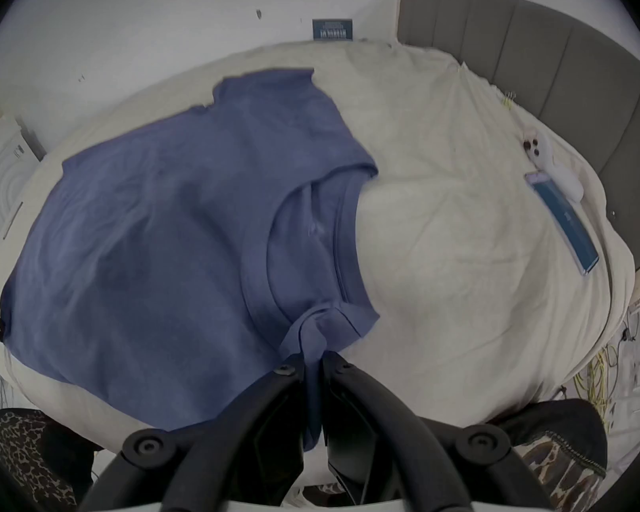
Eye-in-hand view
Q1. I want to know how far the point at (386, 265) is from the camera. Answer in cm.
A1. approx. 16.0 cm

Q2. I want to know how far the point at (404, 94) is from the camera. Answer in cm.
A2. approx. 27.9 cm

Q3. I want to know how far the point at (260, 178) is from the camera. Answer in cm.
A3. approx. 19.8 cm

Q4. I want to know how far the point at (415, 135) is from the camera. Answer in cm.
A4. approx. 22.9 cm

Q5. I want to know how far the point at (475, 300) is from the camera. Answer in cm.
A5. approx. 14.3 cm

Q6. I want to know how far the point at (438, 369) is from the camera. Answer in cm.
A6. approx. 12.8 cm

Q7. What distance is the point at (153, 225) from the camera at, in cm?
A7. approx. 18.5 cm

